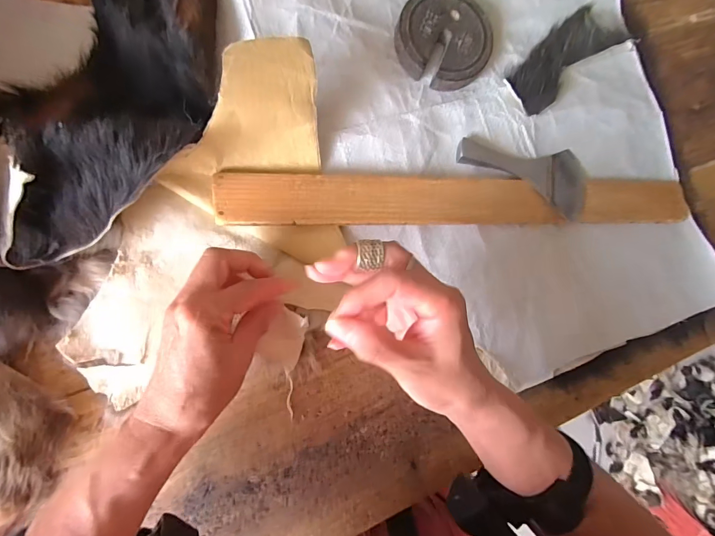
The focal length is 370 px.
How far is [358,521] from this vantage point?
34.5 cm

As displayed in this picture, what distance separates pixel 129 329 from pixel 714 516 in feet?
5.959

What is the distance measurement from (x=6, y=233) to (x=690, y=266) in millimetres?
629

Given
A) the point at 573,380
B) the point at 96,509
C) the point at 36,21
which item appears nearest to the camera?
the point at 96,509

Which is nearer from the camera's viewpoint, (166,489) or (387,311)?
(387,311)

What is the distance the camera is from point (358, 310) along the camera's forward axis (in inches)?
9.09

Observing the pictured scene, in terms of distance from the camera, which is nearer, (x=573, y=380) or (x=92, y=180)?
(x=92, y=180)

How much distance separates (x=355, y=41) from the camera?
14.46 inches

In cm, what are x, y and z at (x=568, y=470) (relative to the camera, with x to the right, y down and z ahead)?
(15.0, 14.4, 26.8)

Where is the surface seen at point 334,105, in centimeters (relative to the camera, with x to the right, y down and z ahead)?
(-2.2, -15.4, 35.3)

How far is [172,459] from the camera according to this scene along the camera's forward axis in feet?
0.774

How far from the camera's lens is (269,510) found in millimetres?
331

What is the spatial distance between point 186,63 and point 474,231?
295 millimetres

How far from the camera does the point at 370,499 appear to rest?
0.349m

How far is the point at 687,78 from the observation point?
448 millimetres

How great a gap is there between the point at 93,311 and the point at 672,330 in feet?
1.895

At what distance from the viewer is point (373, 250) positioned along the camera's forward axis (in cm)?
24.8

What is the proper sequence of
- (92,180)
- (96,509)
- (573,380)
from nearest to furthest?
(96,509) < (92,180) < (573,380)

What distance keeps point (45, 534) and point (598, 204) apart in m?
0.512

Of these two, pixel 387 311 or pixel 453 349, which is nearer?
pixel 453 349

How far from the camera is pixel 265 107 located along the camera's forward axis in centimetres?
29.4

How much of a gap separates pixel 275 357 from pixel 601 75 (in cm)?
45.7

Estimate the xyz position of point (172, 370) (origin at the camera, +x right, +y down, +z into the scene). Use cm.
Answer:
(-12.0, 6.6, 24.3)
